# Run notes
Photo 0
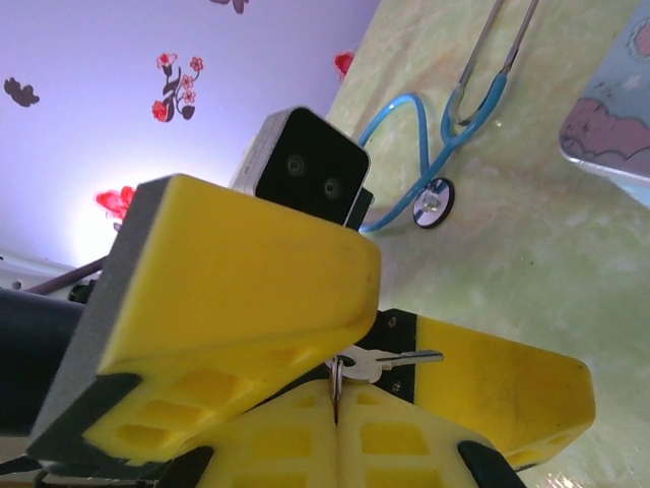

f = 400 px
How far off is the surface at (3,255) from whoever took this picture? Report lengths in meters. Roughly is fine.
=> 0.63 metres
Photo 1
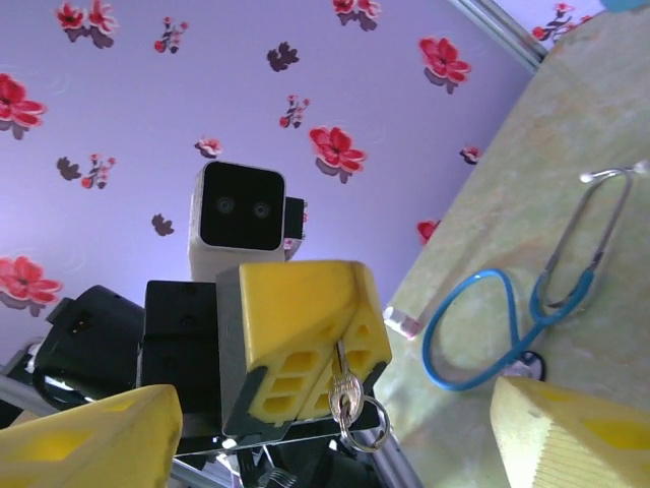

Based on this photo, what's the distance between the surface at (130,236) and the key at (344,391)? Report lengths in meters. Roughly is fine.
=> 0.68 metres
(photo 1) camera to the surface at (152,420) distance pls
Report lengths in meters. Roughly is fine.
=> 0.08 metres
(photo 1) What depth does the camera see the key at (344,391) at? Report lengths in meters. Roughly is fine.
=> 0.12 metres
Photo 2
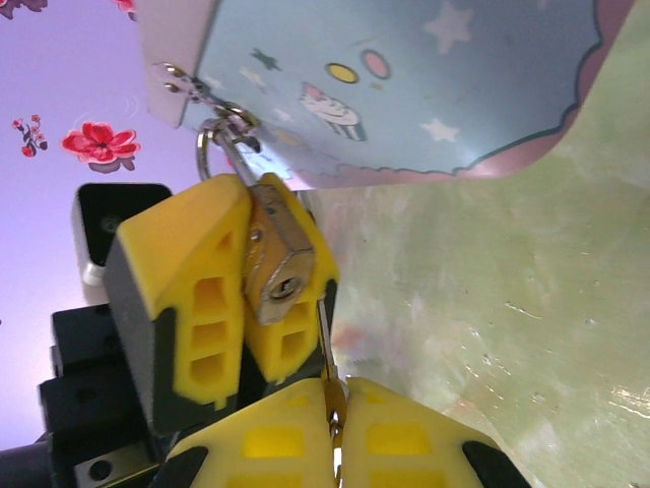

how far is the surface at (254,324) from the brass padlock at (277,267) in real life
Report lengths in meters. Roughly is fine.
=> 0.03 metres
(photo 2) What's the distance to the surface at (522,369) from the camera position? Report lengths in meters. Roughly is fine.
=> 0.16 metres
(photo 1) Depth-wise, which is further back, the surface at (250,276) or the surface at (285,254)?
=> The surface at (285,254)
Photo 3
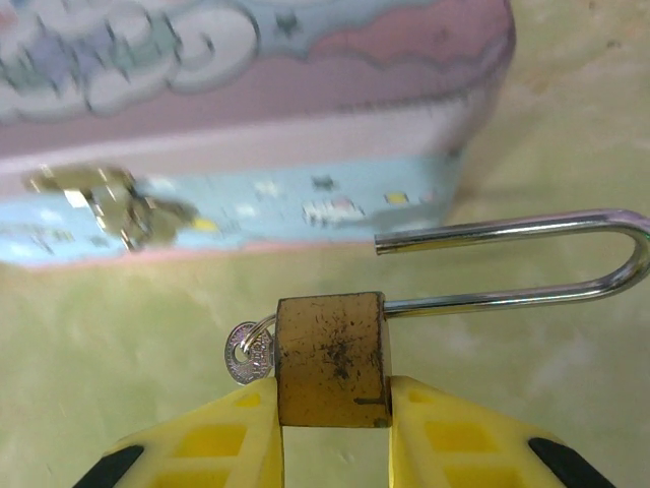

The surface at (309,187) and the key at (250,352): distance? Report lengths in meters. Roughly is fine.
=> 0.05 metres
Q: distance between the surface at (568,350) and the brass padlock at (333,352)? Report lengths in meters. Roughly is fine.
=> 0.07 metres
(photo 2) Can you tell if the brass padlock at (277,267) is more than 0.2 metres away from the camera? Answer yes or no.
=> No
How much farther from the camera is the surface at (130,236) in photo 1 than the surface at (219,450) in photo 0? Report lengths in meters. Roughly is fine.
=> 0.63 metres
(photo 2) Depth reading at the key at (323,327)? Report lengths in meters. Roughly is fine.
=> 0.13 metres
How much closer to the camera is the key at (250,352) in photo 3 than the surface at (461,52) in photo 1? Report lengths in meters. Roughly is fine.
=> 0.67 metres
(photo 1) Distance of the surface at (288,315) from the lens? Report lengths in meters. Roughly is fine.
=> 0.11 metres
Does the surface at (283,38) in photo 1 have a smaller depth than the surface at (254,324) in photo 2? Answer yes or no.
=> No
